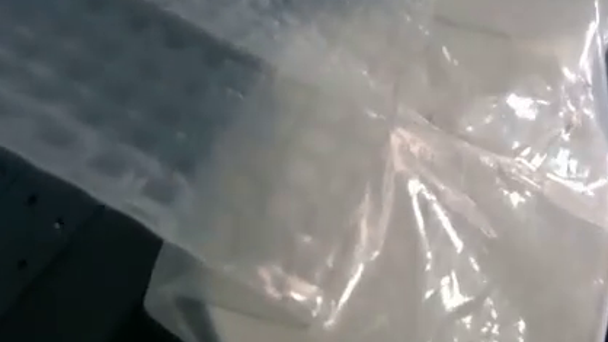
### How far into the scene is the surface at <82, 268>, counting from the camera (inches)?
Roughly 10.2 inches.

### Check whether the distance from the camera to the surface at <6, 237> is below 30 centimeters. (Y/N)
Y

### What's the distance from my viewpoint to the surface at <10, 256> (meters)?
The depth is 0.235 meters.

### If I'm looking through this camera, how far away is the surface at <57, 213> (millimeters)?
251 millimeters or so.

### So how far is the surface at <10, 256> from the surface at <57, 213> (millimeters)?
They're about 28 millimeters apart.

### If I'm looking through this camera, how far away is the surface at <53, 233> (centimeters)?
It's 25.3 centimeters away.

